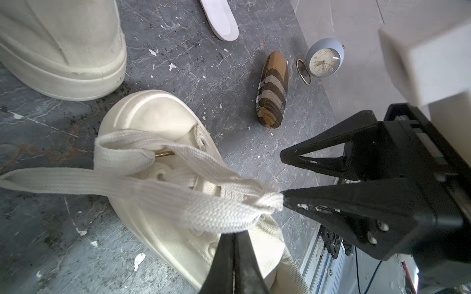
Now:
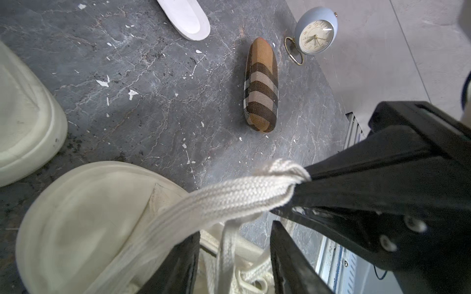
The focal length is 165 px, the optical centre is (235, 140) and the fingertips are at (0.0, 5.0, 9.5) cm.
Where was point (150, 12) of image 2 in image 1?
[195, 12]
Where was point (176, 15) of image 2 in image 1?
[214, 18]
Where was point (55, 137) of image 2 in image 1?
[121, 75]
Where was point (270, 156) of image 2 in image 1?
[272, 151]
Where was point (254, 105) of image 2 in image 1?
[266, 101]
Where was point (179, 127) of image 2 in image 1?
[202, 102]
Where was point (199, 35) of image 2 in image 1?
[228, 37]
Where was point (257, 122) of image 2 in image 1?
[266, 116]
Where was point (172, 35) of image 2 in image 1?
[207, 33]
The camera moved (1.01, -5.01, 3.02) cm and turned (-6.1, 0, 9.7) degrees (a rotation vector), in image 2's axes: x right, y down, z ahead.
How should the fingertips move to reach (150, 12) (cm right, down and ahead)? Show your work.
In image 1: (195, 12)
Lens distortion: small, but non-square pixels can throw off triangulation
Depth by eye ≈ 20.3 cm
Right of the camera ≈ -10.4 cm
Down from the camera ≈ -14.8 cm
Offset = (right, down, depth) - fingertips = (-10.4, -14.8, 20.3) - (0.0, 5.0, 9.5) = (-10.4, -19.8, 10.8) cm
If I closed now, would that point be between the fingertips? no
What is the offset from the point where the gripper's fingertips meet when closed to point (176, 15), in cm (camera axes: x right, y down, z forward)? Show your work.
In image 1: (214, 18)
Lens distortion: small, but non-square pixels can throw off triangulation
Depth by eye ≈ 21.3 cm
Right of the camera ≈ -7.5 cm
Down from the camera ≈ -15.2 cm
Offset = (right, down, depth) - fingertips = (-7.5, -15.2, 21.3) - (0.0, 5.0, 9.5) = (-7.5, -20.2, 11.8) cm
If I closed now, would that point be between the fingertips? no
